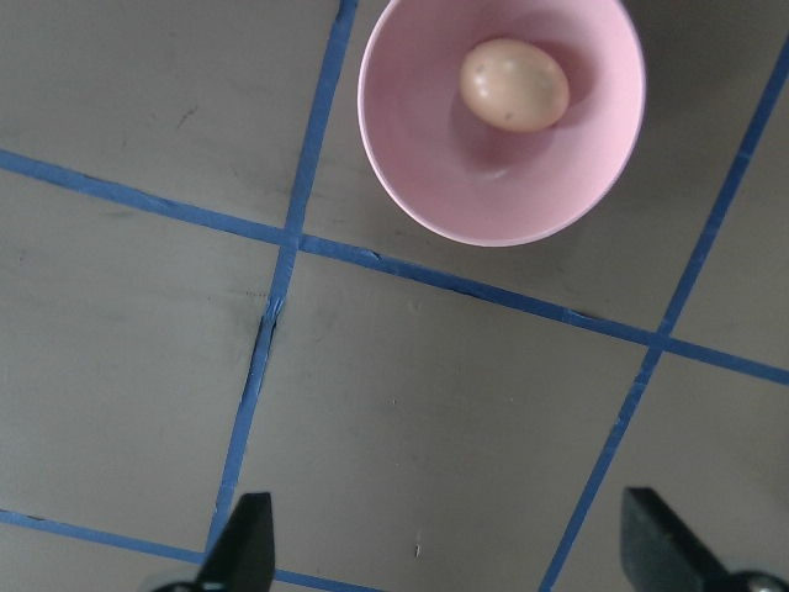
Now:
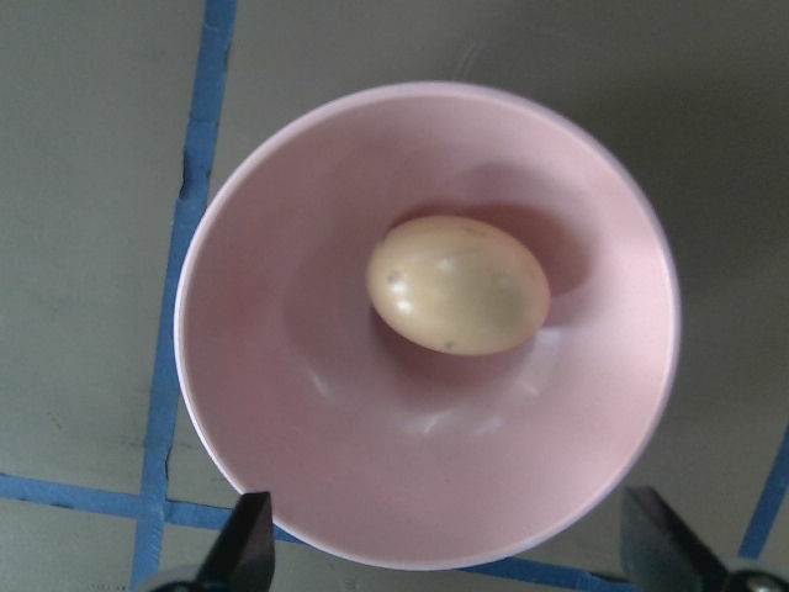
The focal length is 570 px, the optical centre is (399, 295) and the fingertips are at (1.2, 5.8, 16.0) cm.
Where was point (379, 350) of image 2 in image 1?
[453, 137]
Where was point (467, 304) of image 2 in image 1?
[521, 88]
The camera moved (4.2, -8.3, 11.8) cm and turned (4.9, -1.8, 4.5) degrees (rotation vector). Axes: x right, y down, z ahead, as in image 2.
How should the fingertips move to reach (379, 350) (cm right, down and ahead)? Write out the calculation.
In image 1: (453, 137)
Lens distortion: small
With the camera's turn undone = (453, 137) rotated by (-4.9, 1.8, -4.5) degrees = (459, 184)
Parallax in y = 184 - 350 = -166 px
Pixels from centre = 184 - 295 = -111 px
Depth = (focal length * move down - pixels from centre * move ahead) / parallax = (570 * (-8.3) - (-111) * 11.8) / (-166) = (-4731 - (-1309.8)) / (-166) = -3421.2 / (-166) = 20.6 cm
Right of the camera = (x - centre x) * depth / focal length = (379 - 399) * 20.6 / 570 = -0.7 cm
Down from the camera = (y - centre y) * depth / focal length = (350 - 295) * 20.6 / 570 = 2.0 cm
From the fingertips = (right, down, depth) - fingertips = (-0.7, 2.0, 20.6) - (1.2, 5.8, 16.0) = (-1.9, -3.8, 4.6) cm
Between the fingers? no
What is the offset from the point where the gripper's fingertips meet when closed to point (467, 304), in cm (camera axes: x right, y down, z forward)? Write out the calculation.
In image 1: (521, 88)
Lens distortion: small
With the camera's turn undone = (521, 88) rotated by (-4.9, 1.8, -4.5) degrees = (522, 131)
Parallax in y = 131 - 304 = -173 px
Pixels from centre = 131 - 295 = -164 px
Depth = (focal length * move down - pixels from centre * move ahead) / parallax = (570 * (-8.3) - (-164) * 11.8) / (-173) = (-4731 - (-1935.2)) / (-173) = -2795.8 / (-173) = 16.2 cm
Right of the camera = (x - centre x) * depth / focal length = (467 - 399) * 16.2 / 570 = 1.9 cm
Down from the camera = (y - centre y) * depth / focal length = (304 - 295) * 16.2 / 570 = 0.3 cm
From the fingertips = (right, down, depth) - fingertips = (1.9, 0.3, 16.2) - (1.2, 5.8, 16.0) = (0.7, -5.5, 0.2) cm
Between the fingers? no
